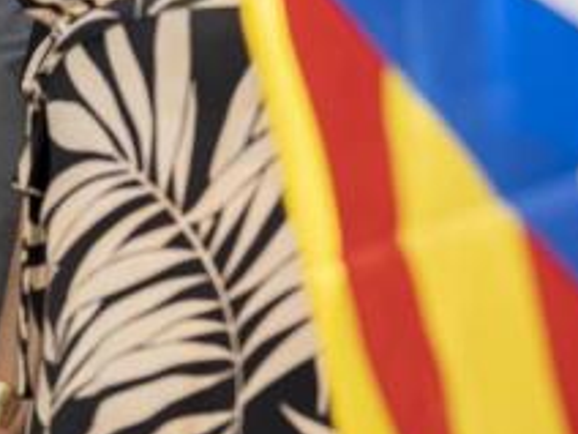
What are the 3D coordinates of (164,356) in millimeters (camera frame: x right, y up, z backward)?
(-117, -131, -3222)

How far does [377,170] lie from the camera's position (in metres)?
2.89

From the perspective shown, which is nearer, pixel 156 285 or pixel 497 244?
pixel 497 244

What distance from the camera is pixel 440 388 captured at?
2.81 m

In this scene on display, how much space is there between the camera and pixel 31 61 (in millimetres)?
3581

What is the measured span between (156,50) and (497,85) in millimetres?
590

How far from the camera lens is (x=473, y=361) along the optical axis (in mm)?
2776

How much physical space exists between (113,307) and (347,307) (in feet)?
1.35

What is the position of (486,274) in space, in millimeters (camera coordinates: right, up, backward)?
(159, -46, -2758)

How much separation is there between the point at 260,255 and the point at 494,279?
19.0 inches

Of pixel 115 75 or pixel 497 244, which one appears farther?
pixel 115 75

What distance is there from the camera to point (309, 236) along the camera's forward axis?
2.97m

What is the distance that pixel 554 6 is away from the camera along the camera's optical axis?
2.73 meters

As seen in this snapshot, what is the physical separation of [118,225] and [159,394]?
0.18m

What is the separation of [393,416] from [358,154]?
227 millimetres

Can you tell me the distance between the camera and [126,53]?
3308mm

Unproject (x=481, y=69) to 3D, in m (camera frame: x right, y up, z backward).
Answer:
(0.16, 0.12, -2.78)

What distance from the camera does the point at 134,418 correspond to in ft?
10.6

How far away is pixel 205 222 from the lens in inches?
127

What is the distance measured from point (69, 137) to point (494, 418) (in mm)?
764

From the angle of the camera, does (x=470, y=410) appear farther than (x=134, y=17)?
No
